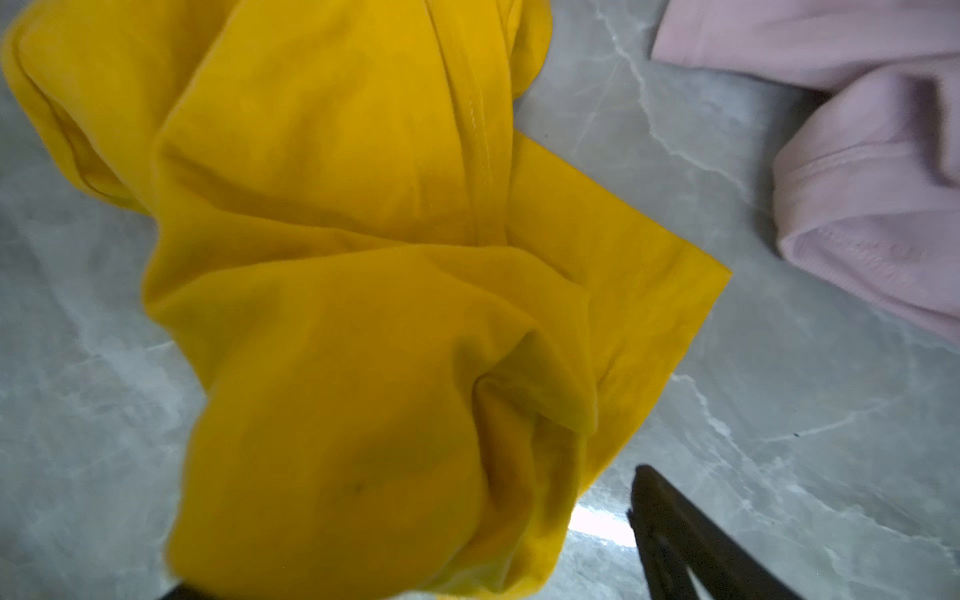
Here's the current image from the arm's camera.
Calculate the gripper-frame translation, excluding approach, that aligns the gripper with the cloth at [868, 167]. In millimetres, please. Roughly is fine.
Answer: The move is 149 millimetres to the right and 72 millimetres up.
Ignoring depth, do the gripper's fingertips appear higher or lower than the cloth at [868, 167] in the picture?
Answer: In the picture, the gripper's fingertips appear lower than the cloth at [868, 167].
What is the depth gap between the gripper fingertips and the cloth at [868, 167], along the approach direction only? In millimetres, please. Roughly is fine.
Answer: Approx. 70 millimetres.
